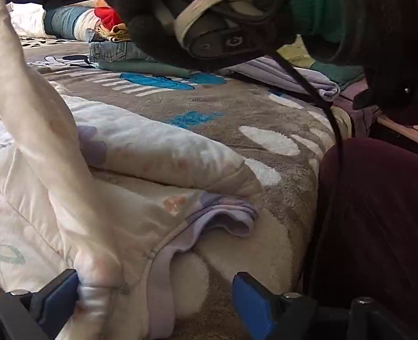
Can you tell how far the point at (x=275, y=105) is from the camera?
55.7 cm
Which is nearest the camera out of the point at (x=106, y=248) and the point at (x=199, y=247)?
The point at (x=106, y=248)
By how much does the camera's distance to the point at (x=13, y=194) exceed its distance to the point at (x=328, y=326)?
9.5 cm
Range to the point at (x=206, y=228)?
22.6 cm
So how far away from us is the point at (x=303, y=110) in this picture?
58.8 cm
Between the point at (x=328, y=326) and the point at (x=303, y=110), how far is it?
54.2 cm
